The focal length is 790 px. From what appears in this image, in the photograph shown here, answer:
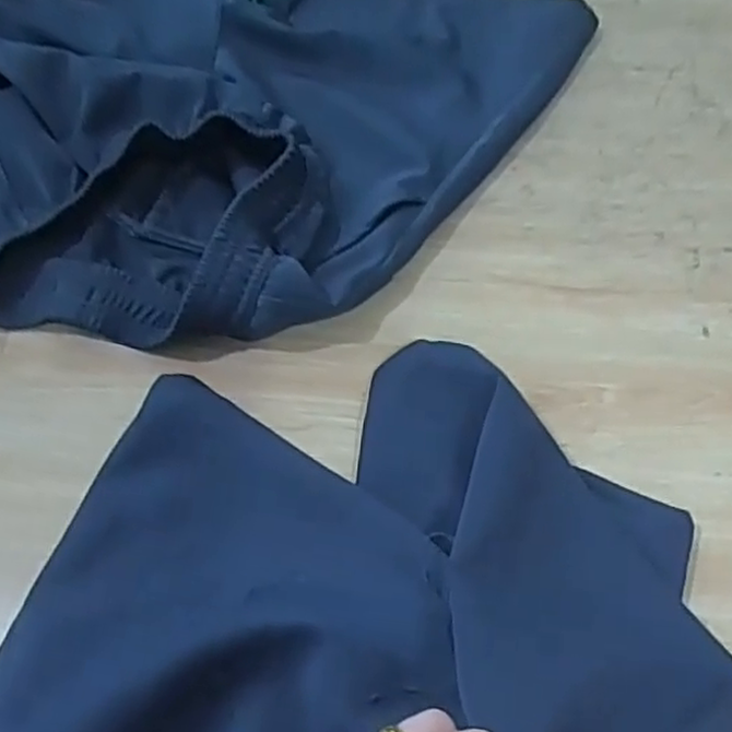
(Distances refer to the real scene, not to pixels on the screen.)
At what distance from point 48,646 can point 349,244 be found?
26.4 centimetres

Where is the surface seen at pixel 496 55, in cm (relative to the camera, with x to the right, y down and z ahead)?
(9.1, -21.5, 56.9)

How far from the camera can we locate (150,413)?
405mm

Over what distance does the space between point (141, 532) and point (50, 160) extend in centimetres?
27.6

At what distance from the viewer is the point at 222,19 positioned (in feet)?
1.862

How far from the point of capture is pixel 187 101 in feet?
1.700

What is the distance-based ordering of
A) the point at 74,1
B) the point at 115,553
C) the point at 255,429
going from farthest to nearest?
1. the point at 74,1
2. the point at 255,429
3. the point at 115,553

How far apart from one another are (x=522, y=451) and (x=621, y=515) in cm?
5.3

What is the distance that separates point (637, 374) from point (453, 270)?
4.78 inches

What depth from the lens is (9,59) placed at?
20.14 inches

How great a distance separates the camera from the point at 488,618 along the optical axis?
30.2 cm

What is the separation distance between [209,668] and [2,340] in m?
0.251

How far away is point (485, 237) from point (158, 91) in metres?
0.228

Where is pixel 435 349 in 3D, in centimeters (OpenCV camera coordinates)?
(3.7, -0.8, 41.5)

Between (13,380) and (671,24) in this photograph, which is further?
(671,24)

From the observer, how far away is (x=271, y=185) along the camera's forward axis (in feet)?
1.490

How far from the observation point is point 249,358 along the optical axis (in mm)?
444

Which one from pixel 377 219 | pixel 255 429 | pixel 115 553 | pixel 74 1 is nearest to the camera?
pixel 115 553

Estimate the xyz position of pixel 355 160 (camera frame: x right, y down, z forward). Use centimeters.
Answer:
(-0.6, -12.9, 51.0)

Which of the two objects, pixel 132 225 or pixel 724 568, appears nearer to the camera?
pixel 724 568

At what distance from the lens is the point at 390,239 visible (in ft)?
1.495

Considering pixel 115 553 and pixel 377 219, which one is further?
pixel 377 219

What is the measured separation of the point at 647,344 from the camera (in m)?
0.437
